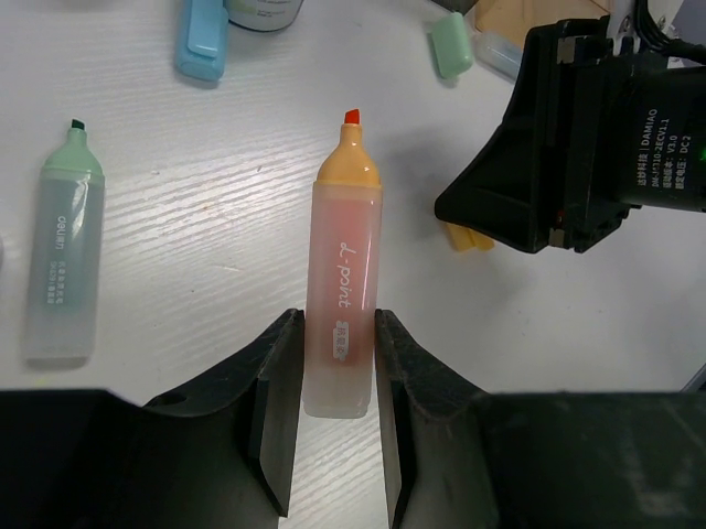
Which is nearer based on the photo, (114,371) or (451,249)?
(114,371)

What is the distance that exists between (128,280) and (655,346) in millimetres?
390

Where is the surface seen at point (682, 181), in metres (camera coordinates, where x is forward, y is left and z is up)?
(0.163, -0.125, 0.034)

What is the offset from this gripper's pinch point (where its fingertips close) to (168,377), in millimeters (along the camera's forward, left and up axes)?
(38, 76, -30)

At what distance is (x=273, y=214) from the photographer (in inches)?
8.93

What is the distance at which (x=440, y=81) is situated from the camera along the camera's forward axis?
1.007ft

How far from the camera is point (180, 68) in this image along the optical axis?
0.714 feet

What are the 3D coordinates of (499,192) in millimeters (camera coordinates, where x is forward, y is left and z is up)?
(231, -77, 42)

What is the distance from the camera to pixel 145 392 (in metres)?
0.18

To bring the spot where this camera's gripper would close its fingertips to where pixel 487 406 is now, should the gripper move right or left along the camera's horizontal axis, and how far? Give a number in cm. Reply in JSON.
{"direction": "right", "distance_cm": 1.6}

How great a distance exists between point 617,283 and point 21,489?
397 mm

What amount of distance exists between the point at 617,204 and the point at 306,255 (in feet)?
0.50

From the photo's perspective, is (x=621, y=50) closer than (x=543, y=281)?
Yes

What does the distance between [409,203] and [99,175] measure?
167mm

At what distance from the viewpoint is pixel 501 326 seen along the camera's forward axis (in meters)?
0.28

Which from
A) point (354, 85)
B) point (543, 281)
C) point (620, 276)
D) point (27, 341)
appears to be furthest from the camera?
point (620, 276)

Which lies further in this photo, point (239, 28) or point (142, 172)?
point (239, 28)

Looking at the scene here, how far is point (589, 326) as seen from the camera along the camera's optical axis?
32.2 cm

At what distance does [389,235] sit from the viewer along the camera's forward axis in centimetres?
25.7

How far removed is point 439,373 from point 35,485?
0.07 metres

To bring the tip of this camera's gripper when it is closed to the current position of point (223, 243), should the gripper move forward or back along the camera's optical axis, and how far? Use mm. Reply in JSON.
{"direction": "forward", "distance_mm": 62}

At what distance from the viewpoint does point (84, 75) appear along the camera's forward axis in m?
0.20

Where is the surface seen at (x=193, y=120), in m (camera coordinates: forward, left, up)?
(0.218, 0.082, 0.076)

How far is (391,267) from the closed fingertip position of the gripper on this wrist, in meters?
0.11

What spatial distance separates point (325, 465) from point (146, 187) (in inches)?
6.23

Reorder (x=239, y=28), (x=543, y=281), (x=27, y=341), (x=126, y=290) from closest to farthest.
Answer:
(x=27, y=341)
(x=126, y=290)
(x=239, y=28)
(x=543, y=281)

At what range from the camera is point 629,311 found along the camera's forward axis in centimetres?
34.8
